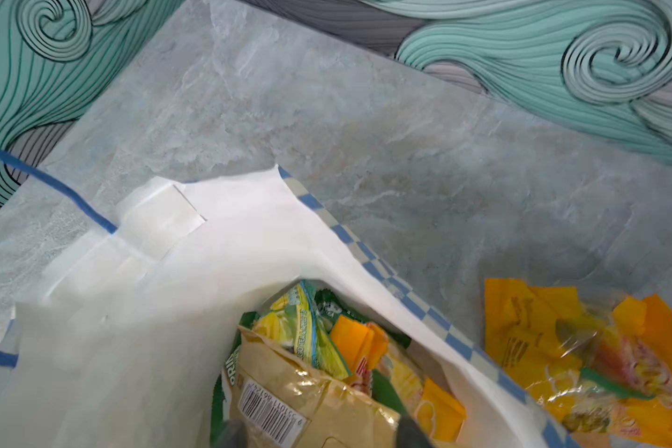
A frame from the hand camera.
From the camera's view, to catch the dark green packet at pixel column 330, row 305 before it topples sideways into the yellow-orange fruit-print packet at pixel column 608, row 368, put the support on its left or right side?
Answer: right
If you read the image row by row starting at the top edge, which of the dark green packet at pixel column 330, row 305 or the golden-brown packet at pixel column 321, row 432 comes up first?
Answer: the dark green packet
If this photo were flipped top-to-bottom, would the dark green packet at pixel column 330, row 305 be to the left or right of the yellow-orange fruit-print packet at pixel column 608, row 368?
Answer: left
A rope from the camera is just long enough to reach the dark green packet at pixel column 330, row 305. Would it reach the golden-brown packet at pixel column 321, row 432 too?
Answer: yes
